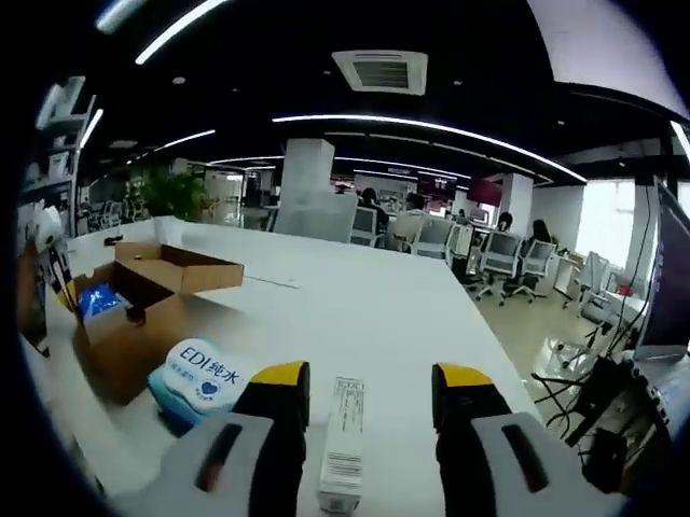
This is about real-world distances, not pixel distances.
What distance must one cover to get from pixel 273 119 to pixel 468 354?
4.791 metres

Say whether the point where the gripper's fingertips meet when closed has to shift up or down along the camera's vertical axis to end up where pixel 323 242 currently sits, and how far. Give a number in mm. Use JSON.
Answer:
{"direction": "up", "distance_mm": 149}

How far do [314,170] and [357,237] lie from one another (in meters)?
3.311

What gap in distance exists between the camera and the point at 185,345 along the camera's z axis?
173 millimetres

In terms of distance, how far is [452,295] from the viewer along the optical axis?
1.982 feet

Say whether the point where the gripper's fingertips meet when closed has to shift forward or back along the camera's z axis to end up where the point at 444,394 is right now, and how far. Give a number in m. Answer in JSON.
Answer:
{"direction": "back", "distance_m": 0.044}

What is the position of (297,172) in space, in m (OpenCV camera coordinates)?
(-1.674, -2.250, 5.207)

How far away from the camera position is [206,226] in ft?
3.788

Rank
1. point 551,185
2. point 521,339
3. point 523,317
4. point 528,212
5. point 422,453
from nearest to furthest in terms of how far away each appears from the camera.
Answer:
point 422,453 → point 521,339 → point 523,317 → point 551,185 → point 528,212

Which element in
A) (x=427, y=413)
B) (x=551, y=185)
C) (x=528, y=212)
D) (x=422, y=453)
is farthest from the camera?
(x=528, y=212)

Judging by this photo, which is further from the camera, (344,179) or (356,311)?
(344,179)

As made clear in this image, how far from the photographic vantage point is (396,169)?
14.849ft

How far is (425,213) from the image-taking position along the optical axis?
98.22 inches

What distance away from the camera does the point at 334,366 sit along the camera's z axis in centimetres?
29.1

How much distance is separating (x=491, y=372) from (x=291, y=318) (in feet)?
1.184

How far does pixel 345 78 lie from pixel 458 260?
3.187 m

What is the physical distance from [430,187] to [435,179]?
0.155m

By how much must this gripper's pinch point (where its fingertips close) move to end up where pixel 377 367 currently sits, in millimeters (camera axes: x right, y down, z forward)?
(8, 94, 171)

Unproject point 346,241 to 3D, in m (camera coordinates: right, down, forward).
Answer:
(-0.089, -0.107, 1.164)

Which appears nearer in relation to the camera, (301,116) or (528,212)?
(301,116)

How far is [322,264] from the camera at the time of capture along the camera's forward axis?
74.5 centimetres

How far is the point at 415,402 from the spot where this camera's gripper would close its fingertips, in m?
0.168

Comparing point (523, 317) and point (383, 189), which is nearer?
point (523, 317)

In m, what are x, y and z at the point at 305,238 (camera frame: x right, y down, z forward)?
(-0.294, -0.122, 1.118)

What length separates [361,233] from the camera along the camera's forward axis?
2777 millimetres

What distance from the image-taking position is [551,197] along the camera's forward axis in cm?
396.6

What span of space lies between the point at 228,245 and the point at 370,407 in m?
0.867
